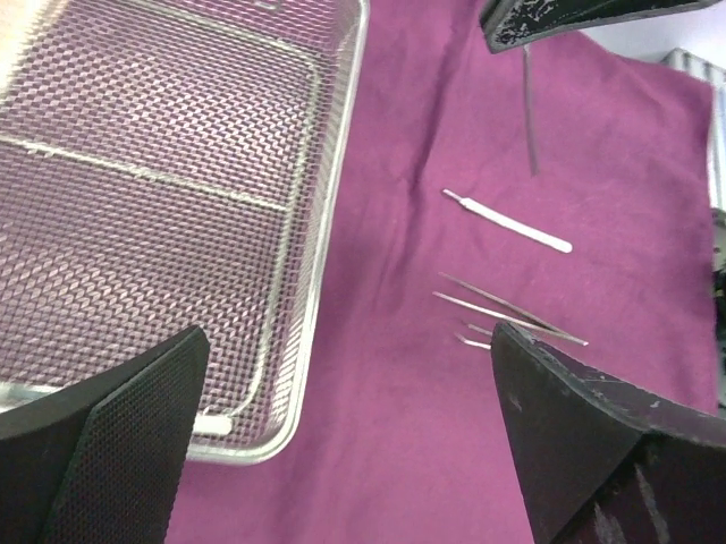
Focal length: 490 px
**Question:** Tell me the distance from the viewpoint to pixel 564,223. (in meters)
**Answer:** The depth is 0.438 metres.

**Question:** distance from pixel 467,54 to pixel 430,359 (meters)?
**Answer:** 0.300 metres or so.

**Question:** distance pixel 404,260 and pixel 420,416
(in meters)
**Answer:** ~0.116 metres

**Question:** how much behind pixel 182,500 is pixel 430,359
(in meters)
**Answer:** Depth difference is 0.076 metres.

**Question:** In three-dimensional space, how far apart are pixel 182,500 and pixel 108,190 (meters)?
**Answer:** ~0.206 metres

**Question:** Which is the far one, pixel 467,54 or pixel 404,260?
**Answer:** I'd go with pixel 467,54.

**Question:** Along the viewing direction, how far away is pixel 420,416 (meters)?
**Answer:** Looks like 0.340 metres.

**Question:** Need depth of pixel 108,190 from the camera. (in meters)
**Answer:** About 0.329 metres from the camera.

